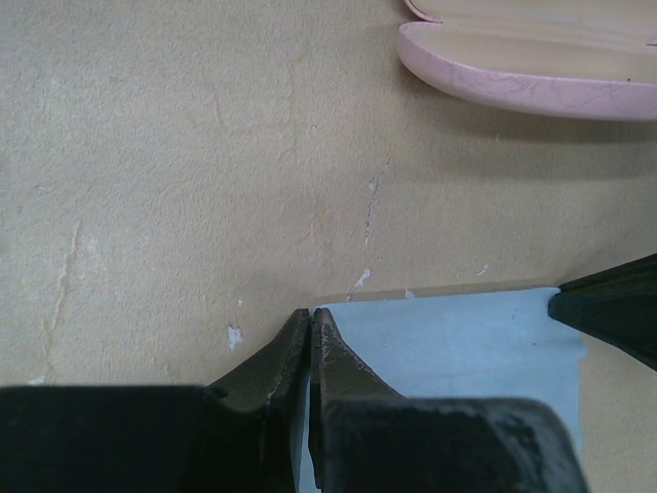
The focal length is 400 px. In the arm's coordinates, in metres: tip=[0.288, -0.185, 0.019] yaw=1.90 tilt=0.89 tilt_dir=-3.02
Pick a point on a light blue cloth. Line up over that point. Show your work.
Light blue cloth: pixel (452, 349)
Going straight down, the gripper lands at: (308, 315)
Offset right in the picture ≈ 0.062 m
Offset up in the picture ≈ -0.017 m
Picture right, in the arm's axes = (cos(yaw), sin(yaw)) = (cos(1.90), sin(1.90)) = (-0.323, 0.946)
Picture up, in the arm's axes = (-sin(yaw), cos(yaw)) = (-0.946, -0.323)
Move = offset right · picture right + offset up · picture up = 0.062 · (-0.323, 0.946) + (-0.017) · (-0.946, -0.323) = (-0.004, 0.064) m
Goal = tip + move = (0.288, -0.185) + (-0.004, 0.064) = (0.284, -0.121) m
Length of the move = √((-0.004)² + 0.064²) = 0.064 m
Lined up before moving (within 0.02 m)? 0.064 ≥ 0.02, so no
